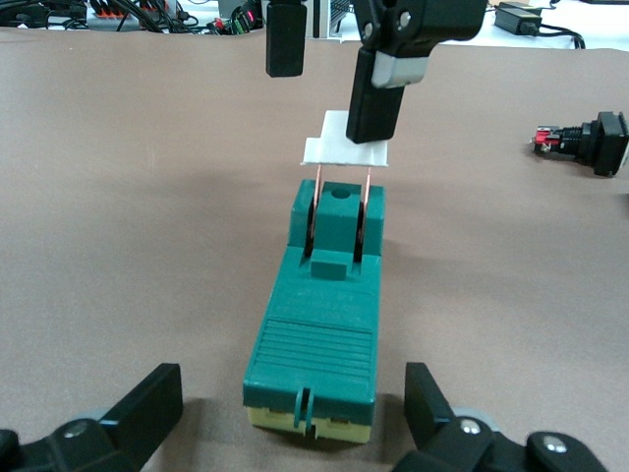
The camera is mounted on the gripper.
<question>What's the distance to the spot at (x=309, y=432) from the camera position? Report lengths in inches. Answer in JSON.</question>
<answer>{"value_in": 5.4}</answer>
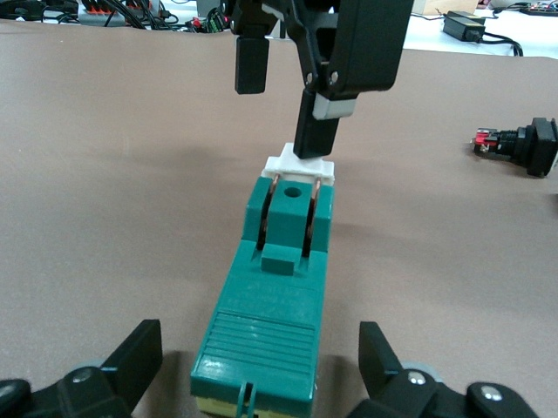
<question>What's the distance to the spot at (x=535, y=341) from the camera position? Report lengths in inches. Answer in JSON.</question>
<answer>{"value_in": 6.4}</answer>
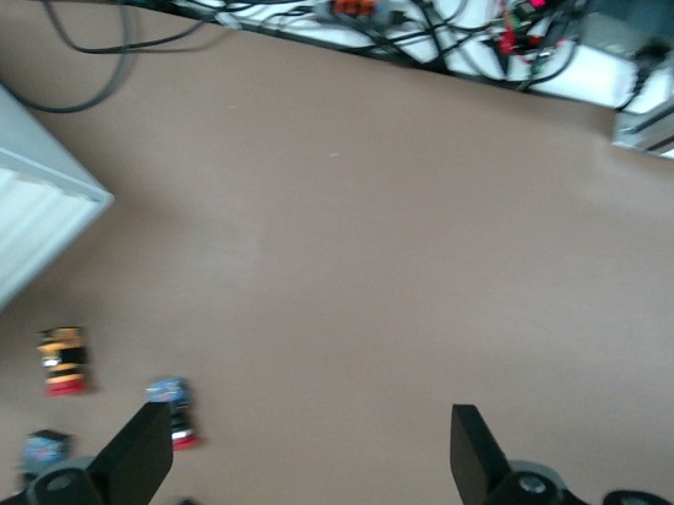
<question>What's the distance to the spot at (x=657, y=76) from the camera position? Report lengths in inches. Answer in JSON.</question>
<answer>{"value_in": 22.4}</answer>
